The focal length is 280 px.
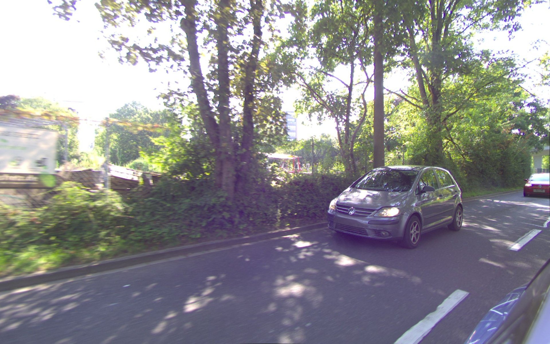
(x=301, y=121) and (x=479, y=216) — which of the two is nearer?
(x=479, y=216)

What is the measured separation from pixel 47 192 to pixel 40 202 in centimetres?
39

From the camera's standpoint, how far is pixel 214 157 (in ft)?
20.0

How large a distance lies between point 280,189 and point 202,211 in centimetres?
259

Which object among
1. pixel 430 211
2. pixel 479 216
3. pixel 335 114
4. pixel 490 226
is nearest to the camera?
pixel 430 211

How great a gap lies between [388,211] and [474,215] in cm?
527

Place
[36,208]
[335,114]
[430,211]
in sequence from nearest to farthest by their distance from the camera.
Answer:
[36,208], [430,211], [335,114]

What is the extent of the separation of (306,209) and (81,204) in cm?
495

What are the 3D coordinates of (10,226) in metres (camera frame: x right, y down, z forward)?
(-3.86, 0.82, 4.22)

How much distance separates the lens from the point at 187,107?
682 cm

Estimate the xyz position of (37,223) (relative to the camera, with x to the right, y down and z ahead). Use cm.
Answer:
(-362, 81, 439)

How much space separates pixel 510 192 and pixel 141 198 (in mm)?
23189

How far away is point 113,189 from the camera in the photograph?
5.64 m

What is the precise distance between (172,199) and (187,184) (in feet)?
1.61

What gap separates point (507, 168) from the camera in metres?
21.6

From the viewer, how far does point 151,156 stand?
5948 millimetres

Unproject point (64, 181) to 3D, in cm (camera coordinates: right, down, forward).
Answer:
(-407, 24, 558)

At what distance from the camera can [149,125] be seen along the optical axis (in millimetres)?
5800

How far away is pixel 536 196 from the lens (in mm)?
16920

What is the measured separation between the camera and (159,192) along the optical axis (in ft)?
19.7

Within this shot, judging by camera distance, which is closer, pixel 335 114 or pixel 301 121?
pixel 335 114

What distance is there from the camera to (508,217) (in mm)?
8844

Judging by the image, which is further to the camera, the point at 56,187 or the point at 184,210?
the point at 184,210
